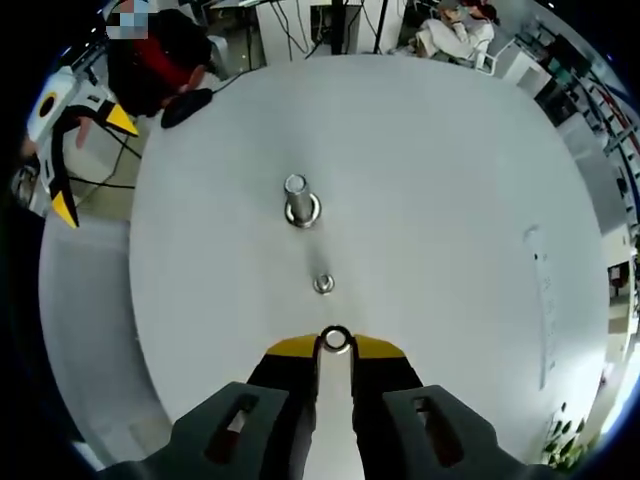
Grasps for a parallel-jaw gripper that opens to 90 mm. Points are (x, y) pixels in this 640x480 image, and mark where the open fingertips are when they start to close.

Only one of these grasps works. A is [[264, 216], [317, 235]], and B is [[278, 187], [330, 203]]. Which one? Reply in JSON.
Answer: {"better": "B", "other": "slips"}

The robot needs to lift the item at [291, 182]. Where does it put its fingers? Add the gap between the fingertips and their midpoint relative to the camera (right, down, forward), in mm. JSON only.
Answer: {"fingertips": [[268, 209], [333, 195]], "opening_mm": 58, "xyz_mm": [-24, -37, 182]}

